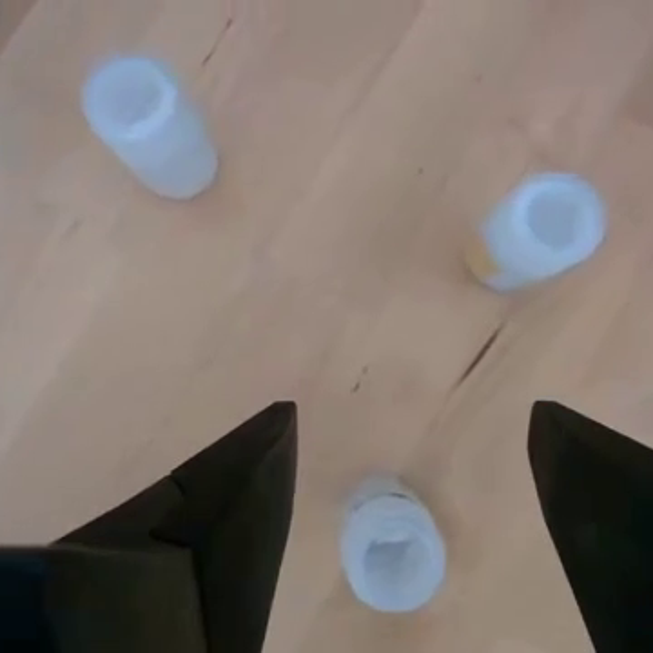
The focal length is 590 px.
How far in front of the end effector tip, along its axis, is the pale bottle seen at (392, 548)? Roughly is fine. 0.05 meters
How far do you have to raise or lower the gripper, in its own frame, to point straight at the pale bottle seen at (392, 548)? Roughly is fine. 0.07 meters down
